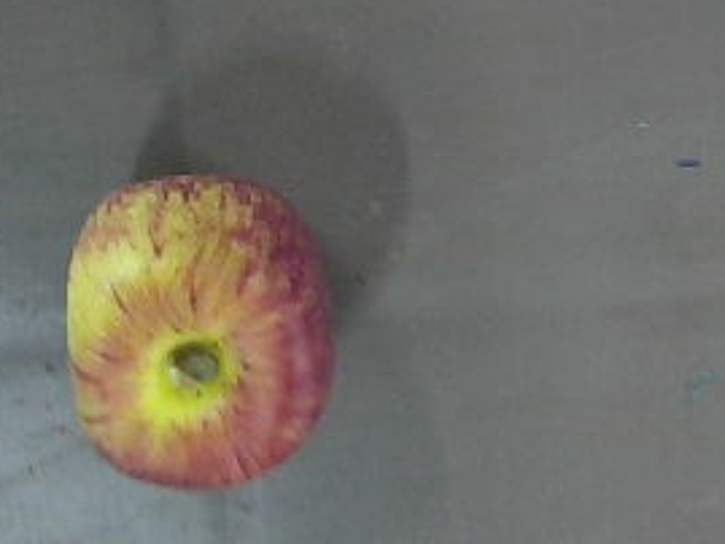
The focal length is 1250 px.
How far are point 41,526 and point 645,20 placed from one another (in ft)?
0.707

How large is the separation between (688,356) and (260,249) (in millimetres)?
132

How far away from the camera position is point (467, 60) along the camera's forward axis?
0.326 meters

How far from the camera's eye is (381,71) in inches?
12.87

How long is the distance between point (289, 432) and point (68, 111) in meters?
0.107

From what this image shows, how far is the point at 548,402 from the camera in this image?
13.73 inches

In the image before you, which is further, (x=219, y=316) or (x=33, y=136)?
(x=33, y=136)

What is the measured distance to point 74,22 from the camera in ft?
1.060

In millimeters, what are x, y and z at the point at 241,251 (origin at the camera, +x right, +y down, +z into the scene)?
(-27, -5, 280)

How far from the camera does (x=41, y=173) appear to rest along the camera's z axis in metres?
0.332

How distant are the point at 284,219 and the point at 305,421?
0.048 meters

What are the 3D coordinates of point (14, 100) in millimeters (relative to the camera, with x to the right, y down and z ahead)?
(-92, -45, 328)

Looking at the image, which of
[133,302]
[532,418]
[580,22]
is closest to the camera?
[133,302]

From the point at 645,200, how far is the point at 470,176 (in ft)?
0.156

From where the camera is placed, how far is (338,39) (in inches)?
12.78

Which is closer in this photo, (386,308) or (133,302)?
(133,302)

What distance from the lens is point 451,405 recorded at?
1.144ft

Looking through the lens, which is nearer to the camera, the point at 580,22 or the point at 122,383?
the point at 122,383

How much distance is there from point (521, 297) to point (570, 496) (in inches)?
2.31

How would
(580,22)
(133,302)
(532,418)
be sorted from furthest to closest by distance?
(532,418) → (580,22) → (133,302)

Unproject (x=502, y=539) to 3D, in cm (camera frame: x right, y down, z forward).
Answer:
(3.9, 7.4, 35.8)

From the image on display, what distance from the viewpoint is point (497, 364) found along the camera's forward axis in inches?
13.62

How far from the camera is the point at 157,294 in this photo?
27.5cm
